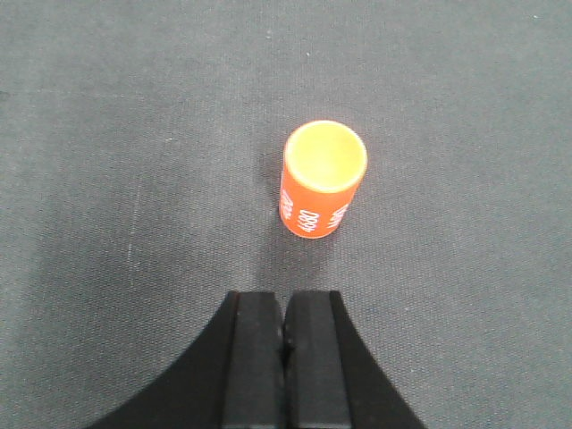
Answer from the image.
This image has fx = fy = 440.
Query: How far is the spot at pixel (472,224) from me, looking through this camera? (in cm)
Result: The camera is 29.2 centimetres from the spot at pixel (472,224).
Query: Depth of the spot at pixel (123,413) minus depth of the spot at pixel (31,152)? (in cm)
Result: -24.2 centimetres.
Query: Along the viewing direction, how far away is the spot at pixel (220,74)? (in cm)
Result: 33.9 centimetres.
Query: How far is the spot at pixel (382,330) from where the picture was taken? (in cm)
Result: I'd estimate 26.4 centimetres.
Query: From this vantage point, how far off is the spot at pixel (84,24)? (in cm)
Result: Roughly 35.9 centimetres from the viewpoint.
